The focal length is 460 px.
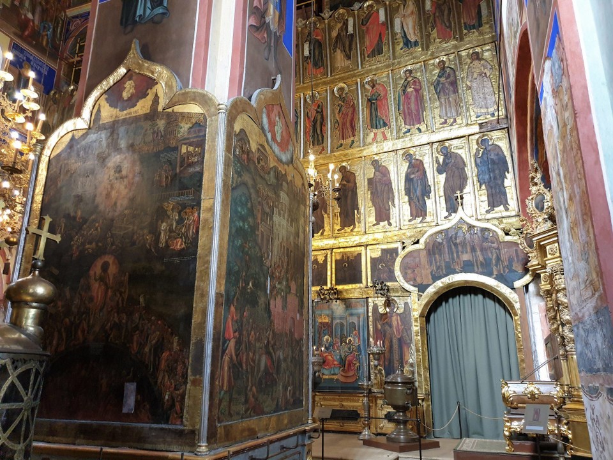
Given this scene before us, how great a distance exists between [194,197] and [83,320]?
1642mm

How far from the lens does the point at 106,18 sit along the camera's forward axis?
6.00m

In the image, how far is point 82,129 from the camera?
5.33m

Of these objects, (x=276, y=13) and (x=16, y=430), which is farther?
(x=276, y=13)

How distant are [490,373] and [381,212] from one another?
178 inches

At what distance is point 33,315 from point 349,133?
11.0 m

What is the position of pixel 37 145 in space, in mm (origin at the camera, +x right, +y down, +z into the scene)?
(-3096, -966, 5336)

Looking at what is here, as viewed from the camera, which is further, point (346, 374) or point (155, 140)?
point (346, 374)

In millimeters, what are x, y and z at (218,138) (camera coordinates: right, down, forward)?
(-871, -896, 4570)

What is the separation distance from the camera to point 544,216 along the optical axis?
24.6 ft

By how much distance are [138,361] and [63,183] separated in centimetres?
231

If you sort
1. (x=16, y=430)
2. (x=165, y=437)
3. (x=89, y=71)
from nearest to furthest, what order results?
1. (x=16, y=430)
2. (x=165, y=437)
3. (x=89, y=71)

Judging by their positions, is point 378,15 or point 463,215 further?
point 378,15

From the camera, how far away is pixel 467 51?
12.2 metres

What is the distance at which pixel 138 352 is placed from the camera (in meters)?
4.24

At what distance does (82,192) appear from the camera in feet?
16.5

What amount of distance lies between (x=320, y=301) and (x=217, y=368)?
25.6 ft

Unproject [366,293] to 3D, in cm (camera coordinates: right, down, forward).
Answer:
(146, 155, 1132)

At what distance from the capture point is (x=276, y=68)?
20.7 feet

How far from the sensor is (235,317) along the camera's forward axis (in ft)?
14.4

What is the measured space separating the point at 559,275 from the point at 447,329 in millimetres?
4031

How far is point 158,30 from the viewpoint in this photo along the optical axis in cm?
557

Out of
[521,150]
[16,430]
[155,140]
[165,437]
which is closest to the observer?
[16,430]
